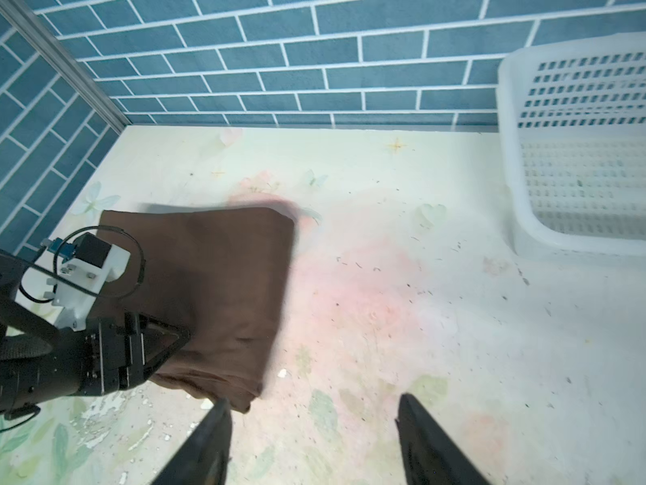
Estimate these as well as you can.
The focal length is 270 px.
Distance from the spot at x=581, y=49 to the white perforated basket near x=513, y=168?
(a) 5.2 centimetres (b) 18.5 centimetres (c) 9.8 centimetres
(b) 18.5 centimetres
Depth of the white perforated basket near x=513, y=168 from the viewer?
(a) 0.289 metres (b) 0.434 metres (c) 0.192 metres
(a) 0.289 metres
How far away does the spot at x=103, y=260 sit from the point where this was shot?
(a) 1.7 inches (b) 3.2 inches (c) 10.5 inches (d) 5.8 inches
(c) 10.5 inches
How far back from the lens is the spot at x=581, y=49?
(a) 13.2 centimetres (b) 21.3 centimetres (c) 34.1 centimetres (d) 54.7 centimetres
(c) 34.1 centimetres
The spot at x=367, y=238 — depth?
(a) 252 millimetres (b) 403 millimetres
(b) 403 millimetres
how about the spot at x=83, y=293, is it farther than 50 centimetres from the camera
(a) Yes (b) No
(b) No
